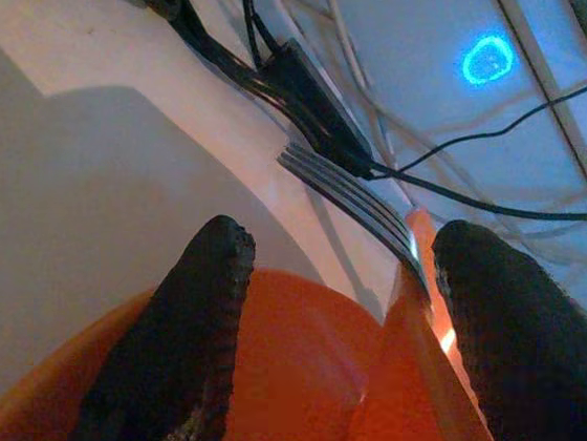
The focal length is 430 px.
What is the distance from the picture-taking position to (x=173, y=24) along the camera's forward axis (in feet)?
0.747

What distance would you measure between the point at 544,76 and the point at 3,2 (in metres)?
0.391

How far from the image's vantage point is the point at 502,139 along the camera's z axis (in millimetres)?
393

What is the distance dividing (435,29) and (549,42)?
0.095 meters

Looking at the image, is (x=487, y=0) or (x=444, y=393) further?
(x=487, y=0)

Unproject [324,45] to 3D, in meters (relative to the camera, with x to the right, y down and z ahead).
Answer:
(0.029, -0.164, 0.393)

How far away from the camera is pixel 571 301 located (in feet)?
0.225

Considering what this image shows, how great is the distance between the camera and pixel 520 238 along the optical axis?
0.437m

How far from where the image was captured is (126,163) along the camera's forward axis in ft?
0.446

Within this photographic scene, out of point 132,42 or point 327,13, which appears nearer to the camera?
point 132,42

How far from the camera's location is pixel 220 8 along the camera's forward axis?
1.056 feet

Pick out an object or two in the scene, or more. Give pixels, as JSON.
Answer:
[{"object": "orange bowl", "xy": [428, 402]}]

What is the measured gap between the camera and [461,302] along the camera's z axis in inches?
3.19

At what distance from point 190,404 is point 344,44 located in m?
0.385

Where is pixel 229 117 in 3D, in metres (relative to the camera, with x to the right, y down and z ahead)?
(-0.035, -0.057, 0.232)

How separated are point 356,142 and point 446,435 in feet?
1.091

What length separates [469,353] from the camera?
3.07 inches

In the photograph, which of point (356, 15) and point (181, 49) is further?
point (356, 15)
